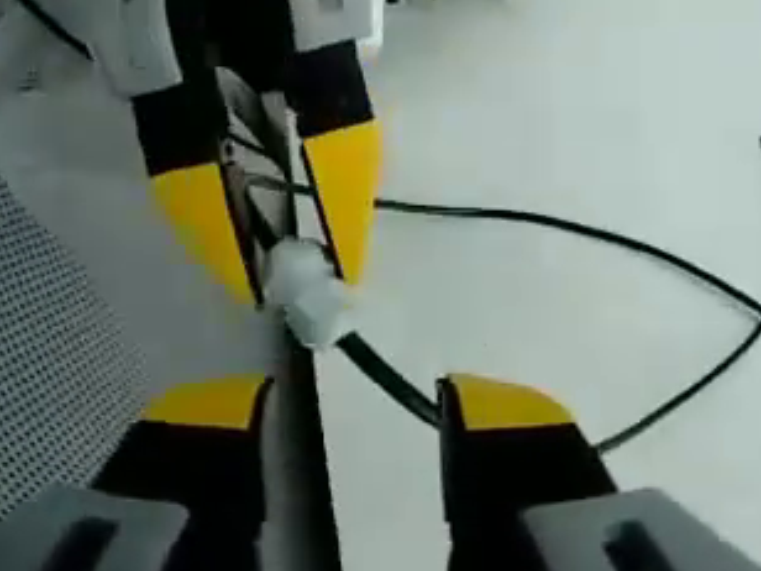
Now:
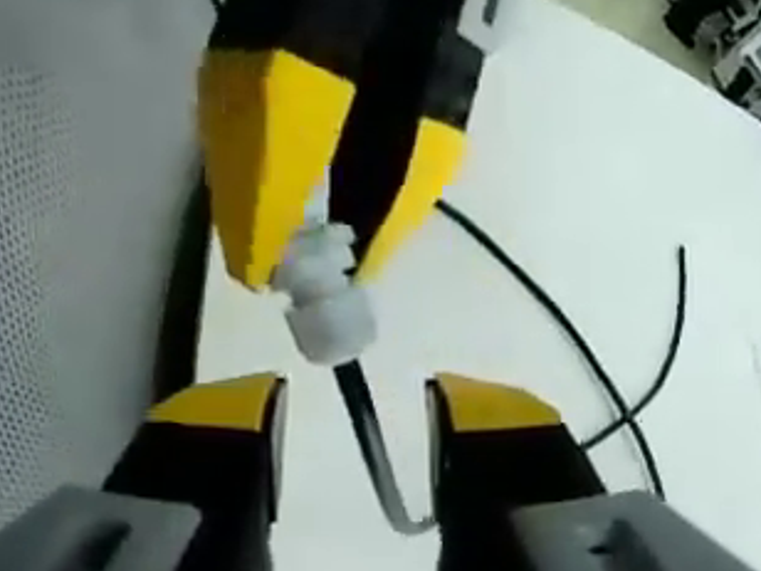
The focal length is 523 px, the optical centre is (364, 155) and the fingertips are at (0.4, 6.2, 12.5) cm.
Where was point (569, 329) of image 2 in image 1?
[672, 263]
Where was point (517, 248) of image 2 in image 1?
[590, 214]
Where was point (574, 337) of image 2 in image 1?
[680, 267]
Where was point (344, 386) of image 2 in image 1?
[361, 361]
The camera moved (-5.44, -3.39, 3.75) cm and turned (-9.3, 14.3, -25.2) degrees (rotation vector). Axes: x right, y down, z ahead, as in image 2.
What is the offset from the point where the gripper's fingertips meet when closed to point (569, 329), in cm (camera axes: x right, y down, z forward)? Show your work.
In image 1: (672, 263)
Lens distortion: too large to triangulate
Depth ≈ 34.0 cm
Right of the camera ≈ 14.7 cm
Down from the camera ≈ 12.5 cm
Offset = (right, down, depth) - fingertips = (14.7, 12.5, 34.0) - (0.4, 6.2, 12.5) = (14.3, 6.3, 21.5) cm
Is that point where the fingertips would close? no
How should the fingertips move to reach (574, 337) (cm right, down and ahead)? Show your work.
In image 1: (680, 267)
Lens distortion: too large to triangulate
Depth ≈ 33.9 cm
Right of the camera ≈ 15.1 cm
Down from the camera ≈ 13.1 cm
Offset = (right, down, depth) - fingertips = (15.1, 13.1, 33.9) - (0.4, 6.2, 12.5) = (14.7, 6.9, 21.4) cm
Is that point where the fingertips would close? no
